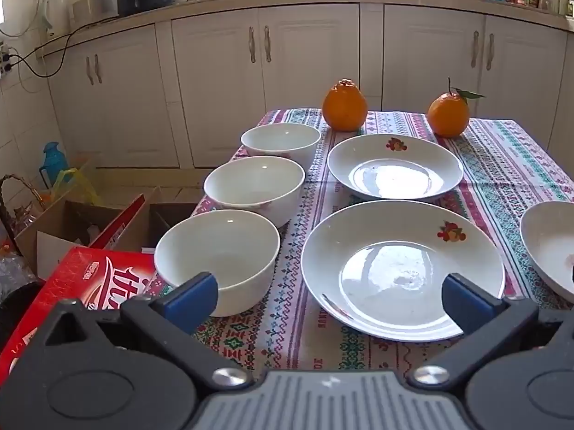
the large orange located at (346, 106), width Answer: approximately 3.3 in
I'm trying to tell which is farther from the camera, the large orange located at (346, 106) or the white plate located at (376, 264). Answer: the large orange
Along the viewing direction, how far away is the white bowl located at (235, 245)? Answer: approximately 12.4 in
